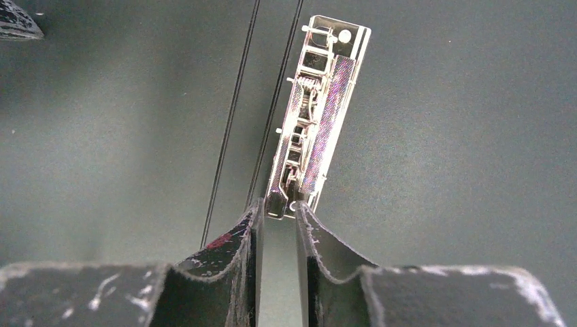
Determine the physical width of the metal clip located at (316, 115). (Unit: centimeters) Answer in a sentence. To grasp the metal clip located at (316, 115), the gripper must open about 2.9 cm.
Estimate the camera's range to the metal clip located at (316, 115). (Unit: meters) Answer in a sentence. From the lens, the metal clip located at (316, 115) is about 0.146 m away.
